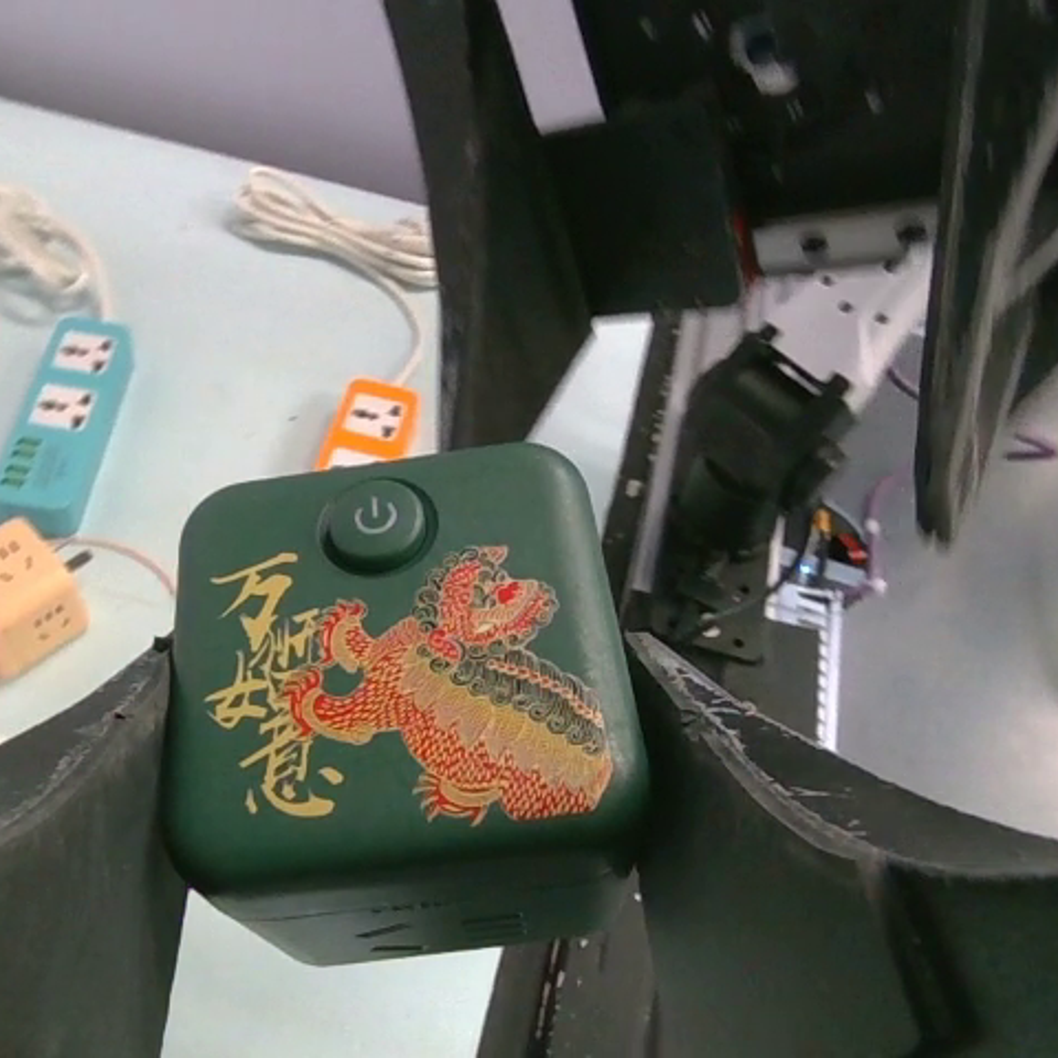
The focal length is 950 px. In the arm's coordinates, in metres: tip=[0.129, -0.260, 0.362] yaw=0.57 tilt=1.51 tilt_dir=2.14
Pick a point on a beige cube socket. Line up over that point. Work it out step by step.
Beige cube socket: at (38, 611)
Going straight down, the gripper lands at: (422, 651)
Offset right in the image ≈ -0.184 m
Offset up in the image ≈ 0.189 m
Image right, in the arm's axes = (cos(yaw), sin(yaw)) = (cos(0.57), sin(0.57)) = (0.842, 0.540)
Image up, in the arm's axes = (-sin(yaw), cos(yaw)) = (-0.540, 0.842)
Move = offset right × image right + offset up × image up = -0.184 × (0.842, 0.540) + 0.189 × (-0.540, 0.842) = (-0.257, 0.060) m
Goal = tip + move = (0.129, -0.260) + (-0.257, 0.060) = (-0.128, -0.200) m
Length of the move = √((-0.257)² + 0.060²) = 0.264 m
Lined up to begin with (within 0.02 m)? 0.264 ≥ 0.02, so no
